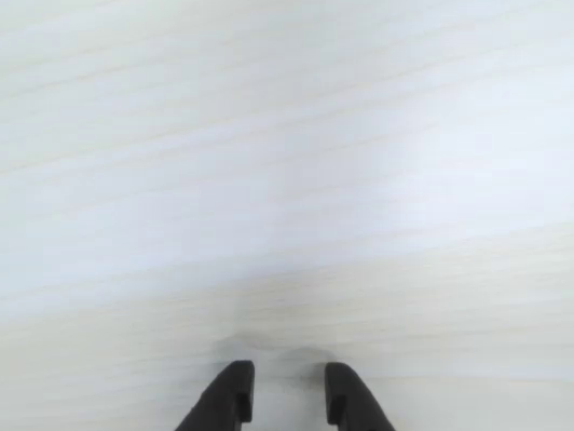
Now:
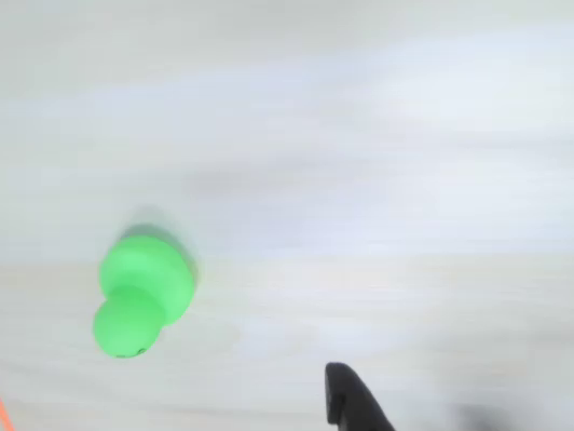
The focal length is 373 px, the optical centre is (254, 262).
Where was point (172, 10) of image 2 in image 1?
out of view
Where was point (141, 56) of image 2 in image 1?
out of view
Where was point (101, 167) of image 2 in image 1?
out of view
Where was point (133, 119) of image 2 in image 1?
out of view
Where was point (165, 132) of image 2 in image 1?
out of view
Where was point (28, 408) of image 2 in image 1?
out of view
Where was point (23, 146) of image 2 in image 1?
out of view
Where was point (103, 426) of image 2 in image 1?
out of view
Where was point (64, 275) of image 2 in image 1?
out of view
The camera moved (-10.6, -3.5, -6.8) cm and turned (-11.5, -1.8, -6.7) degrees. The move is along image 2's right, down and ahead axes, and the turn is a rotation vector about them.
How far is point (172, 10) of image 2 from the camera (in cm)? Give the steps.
Same point in image 1: out of view, so can't triangulate
Depth by eye ≈ 22.4 cm
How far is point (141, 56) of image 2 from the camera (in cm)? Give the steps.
Same point in image 1: out of view, so can't triangulate
Depth by eye ≈ 23.4 cm
